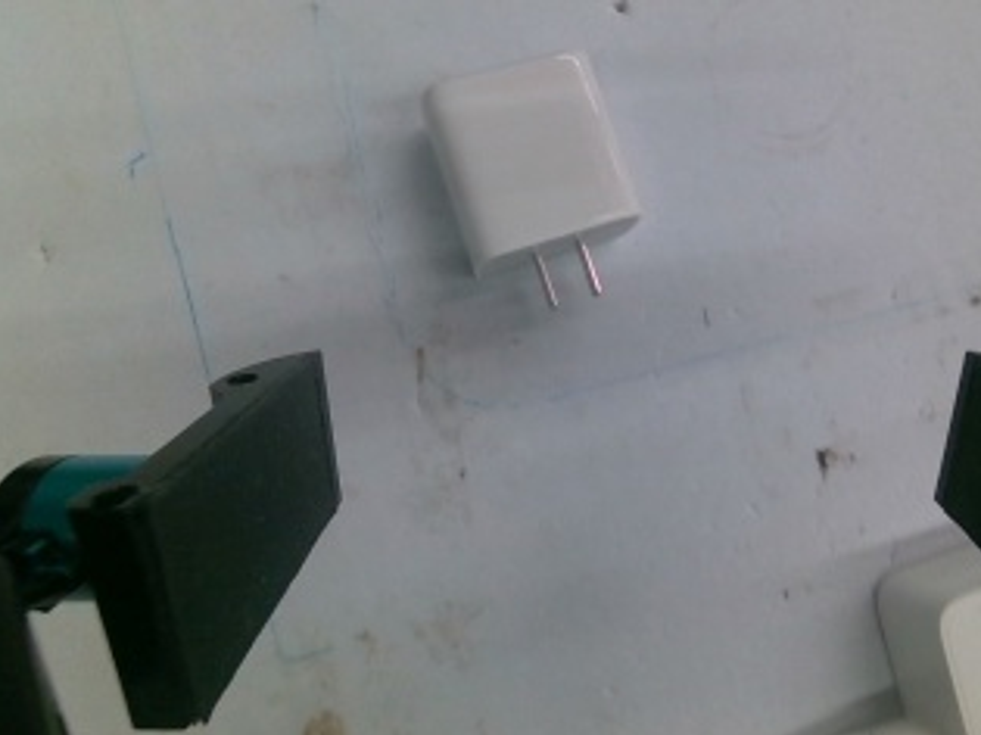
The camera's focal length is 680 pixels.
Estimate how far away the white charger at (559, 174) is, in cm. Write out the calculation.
Actual size ≈ 4.8 cm
Edges: (453, 210), (621, 154)
Apparent size = √((621 − 453)² + (210 − 154)²) = 177 px
Depth = focal length × actual size / apparent size = 680 × 4.8 / 177 = 18.4 cm
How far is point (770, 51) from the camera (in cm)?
21.8
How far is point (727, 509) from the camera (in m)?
0.20
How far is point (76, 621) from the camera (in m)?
0.17
